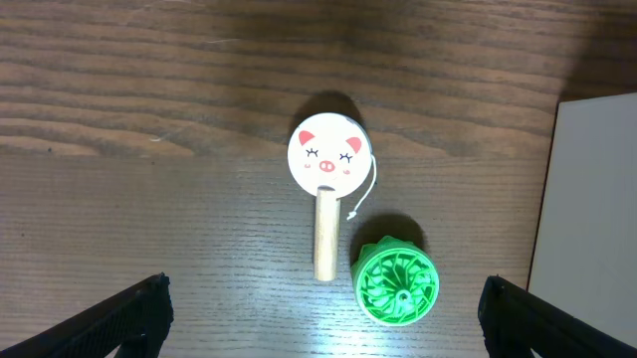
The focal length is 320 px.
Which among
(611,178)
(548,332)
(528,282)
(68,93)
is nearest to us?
(548,332)

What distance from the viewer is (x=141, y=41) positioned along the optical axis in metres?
0.195

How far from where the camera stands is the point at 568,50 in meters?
0.201

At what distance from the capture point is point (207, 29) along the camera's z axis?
195 mm

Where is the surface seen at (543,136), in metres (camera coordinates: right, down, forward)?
(0.145, -0.028, 0.208)

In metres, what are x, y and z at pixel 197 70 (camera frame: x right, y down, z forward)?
(-0.076, -0.067, 0.198)

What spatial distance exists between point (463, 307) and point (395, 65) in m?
0.170

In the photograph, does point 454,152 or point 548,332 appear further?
point 454,152

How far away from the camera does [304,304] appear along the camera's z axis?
22.0cm

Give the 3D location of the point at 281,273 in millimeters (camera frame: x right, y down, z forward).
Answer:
(-27, 63, 216)

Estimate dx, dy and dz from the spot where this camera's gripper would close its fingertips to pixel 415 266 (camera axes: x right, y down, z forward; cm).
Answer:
(5.7, 1.7, 9.5)

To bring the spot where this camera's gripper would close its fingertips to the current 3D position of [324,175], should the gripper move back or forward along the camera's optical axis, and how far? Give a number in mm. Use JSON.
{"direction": "forward", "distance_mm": 95}

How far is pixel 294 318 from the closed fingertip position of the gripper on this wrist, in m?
0.141

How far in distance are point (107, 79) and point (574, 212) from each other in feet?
0.961

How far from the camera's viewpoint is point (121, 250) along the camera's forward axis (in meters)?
0.212

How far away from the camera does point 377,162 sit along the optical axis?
208 millimetres

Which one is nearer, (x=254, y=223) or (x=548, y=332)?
(x=548, y=332)

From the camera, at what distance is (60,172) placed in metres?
0.204

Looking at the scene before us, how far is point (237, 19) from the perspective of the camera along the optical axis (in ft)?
0.637

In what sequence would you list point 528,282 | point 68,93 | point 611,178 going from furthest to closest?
point 528,282 → point 68,93 → point 611,178

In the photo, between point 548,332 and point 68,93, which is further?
point 68,93

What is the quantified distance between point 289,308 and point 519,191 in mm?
173

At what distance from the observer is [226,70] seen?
0.198 metres

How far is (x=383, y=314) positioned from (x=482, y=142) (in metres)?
0.125

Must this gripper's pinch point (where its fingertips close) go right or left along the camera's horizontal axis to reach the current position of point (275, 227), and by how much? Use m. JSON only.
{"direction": "left", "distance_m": 0.029}

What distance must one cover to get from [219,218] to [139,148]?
66 mm

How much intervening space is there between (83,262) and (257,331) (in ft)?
0.410
